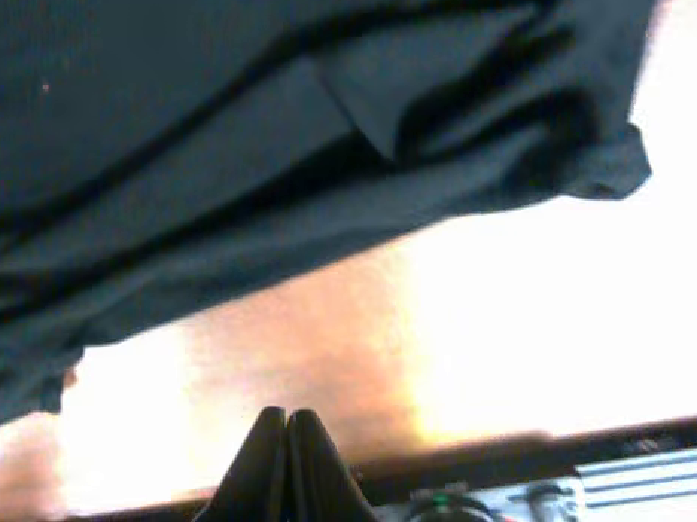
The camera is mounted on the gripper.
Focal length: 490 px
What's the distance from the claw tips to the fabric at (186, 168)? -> 192 millimeters
